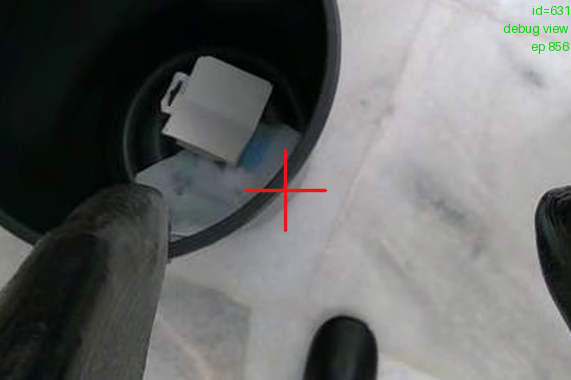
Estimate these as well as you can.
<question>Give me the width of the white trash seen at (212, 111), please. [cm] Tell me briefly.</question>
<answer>10.3 centimetres wide.</answer>
